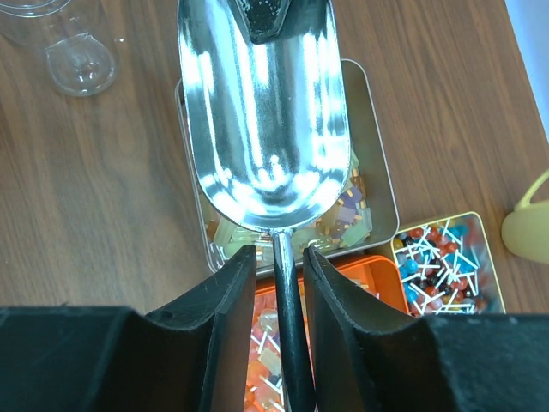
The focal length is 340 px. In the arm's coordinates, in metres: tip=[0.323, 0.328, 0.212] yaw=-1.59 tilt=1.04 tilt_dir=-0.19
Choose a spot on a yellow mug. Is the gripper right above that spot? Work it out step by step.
Yellow mug: at (525, 229)
Going straight down, the gripper lands at: (278, 252)
Error right in the picture ≈ 0.343 m
Error up in the picture ≈ 0.030 m
Picture right, in the arm's axes = (cos(yaw), sin(yaw)) = (cos(-1.59), sin(-1.59)) = (-0.019, -1.000)
Picture up, in the arm's axes = (-sin(yaw), cos(yaw)) = (1.000, -0.019)
Move = error right × picture right + error up × picture up = 0.343 × (-0.019, -1.000) + 0.030 × (1.000, -0.019) = (0.023, -0.344) m
Goal = tip + move = (0.323, 0.328) + (0.023, -0.344) = (0.346, -0.016) m
Distance to move = √(0.023² + (-0.344)²) = 0.345 m
Lined up (within 0.02 m)? 0.345 ≥ 0.02, so no
